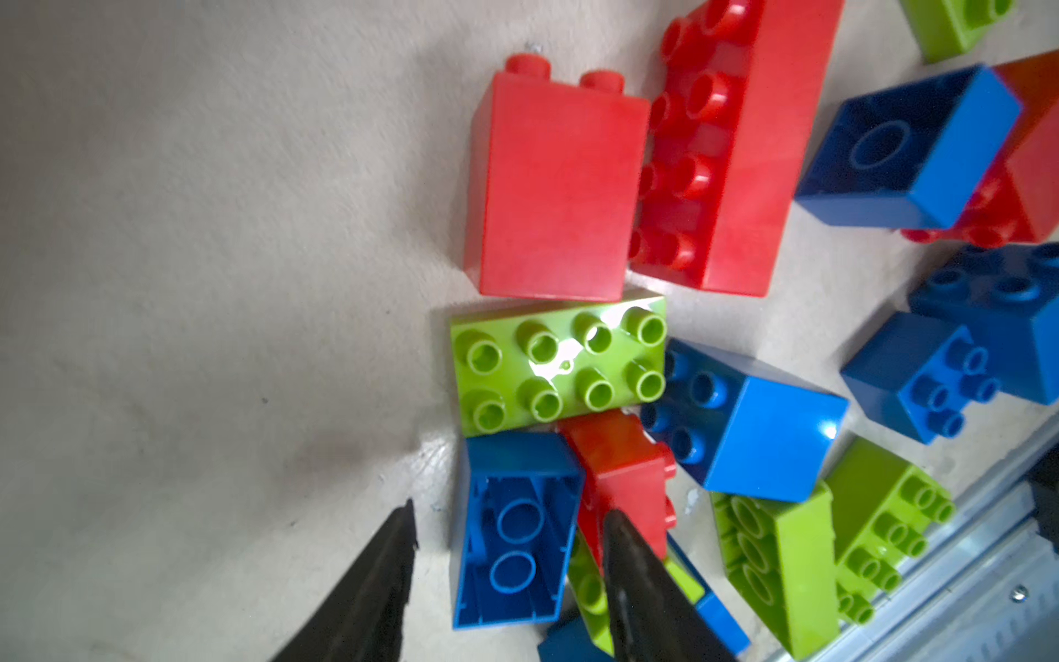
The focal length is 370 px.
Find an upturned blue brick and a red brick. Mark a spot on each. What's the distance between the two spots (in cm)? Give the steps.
Upturned blue brick: at (516, 550), depth ≈ 10.0 cm
Red brick: at (625, 476), depth ≈ 9.7 cm
Offset across the image ≈ 3.5 cm
Depth offset = 10.0 - 9.7 = 0.3 cm
Total distance = √(offset across the image² + depth offset²) = √(3.5² + 0.3²) = 3.5 cm
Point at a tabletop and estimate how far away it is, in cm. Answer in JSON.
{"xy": [200, 287], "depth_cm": 9.2}
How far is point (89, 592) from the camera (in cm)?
10.3
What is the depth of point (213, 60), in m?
0.082
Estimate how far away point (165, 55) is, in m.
0.080
